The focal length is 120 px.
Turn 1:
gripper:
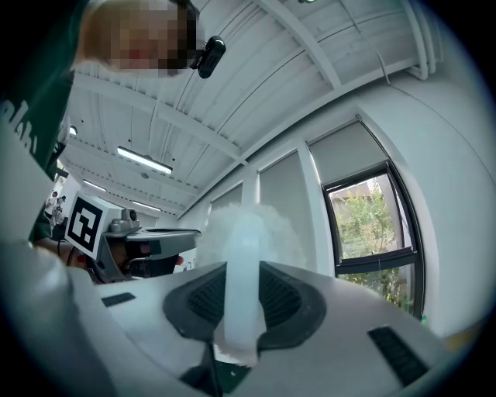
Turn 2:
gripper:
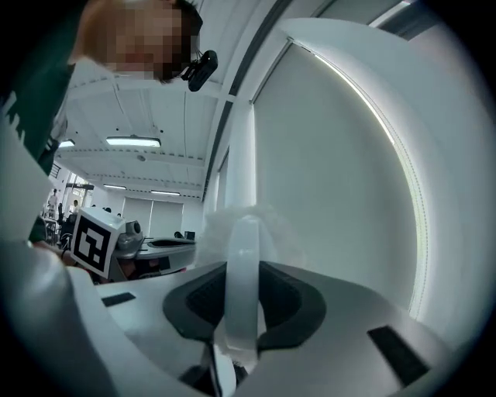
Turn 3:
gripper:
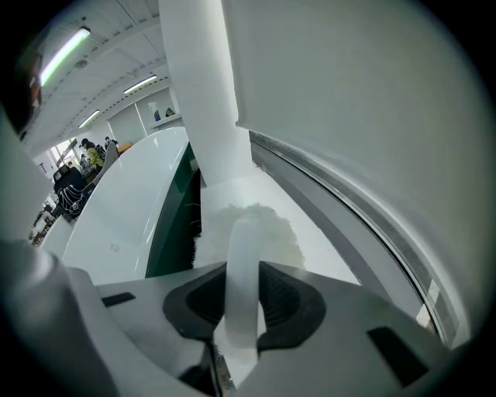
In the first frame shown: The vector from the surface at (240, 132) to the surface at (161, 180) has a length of 7 feet.
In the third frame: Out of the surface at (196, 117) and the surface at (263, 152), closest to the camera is the surface at (196, 117).
